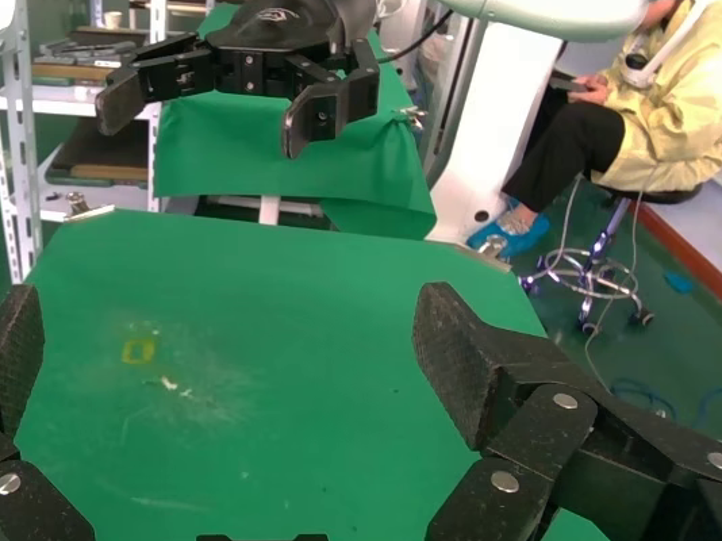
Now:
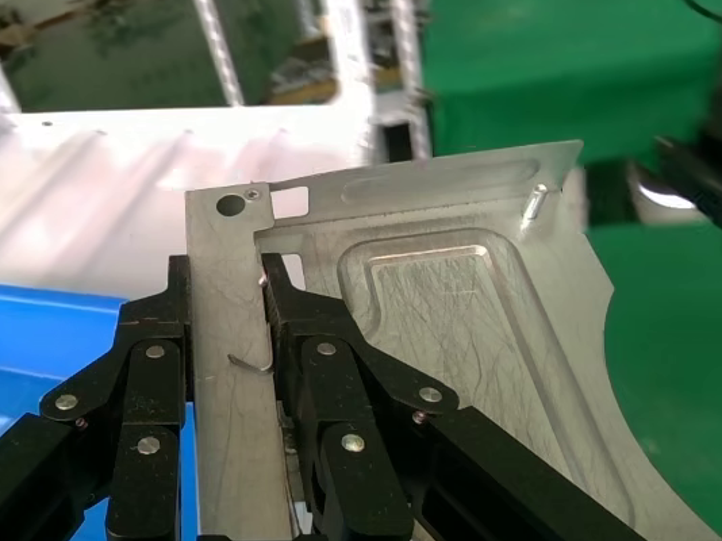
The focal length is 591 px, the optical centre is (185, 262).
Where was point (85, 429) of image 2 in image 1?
on the gripper
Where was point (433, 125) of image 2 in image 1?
[162, 125]
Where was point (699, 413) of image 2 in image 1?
[237, 370]
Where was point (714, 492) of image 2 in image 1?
[216, 433]
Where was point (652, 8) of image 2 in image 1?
hidden
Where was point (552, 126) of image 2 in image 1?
[257, 154]
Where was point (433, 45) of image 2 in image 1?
hidden
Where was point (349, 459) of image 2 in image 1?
on the gripper
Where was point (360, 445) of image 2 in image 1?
on the gripper
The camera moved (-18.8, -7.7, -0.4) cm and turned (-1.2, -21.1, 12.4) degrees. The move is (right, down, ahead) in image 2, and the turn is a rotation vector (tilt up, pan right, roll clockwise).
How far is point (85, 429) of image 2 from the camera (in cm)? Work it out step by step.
Same point in image 1: it moves with the camera, so can't triangulate
Depth ≈ 10.4 cm
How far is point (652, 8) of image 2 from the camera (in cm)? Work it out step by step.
Same point in image 1: hidden, so can't triangulate
Depth ≈ 123.9 cm
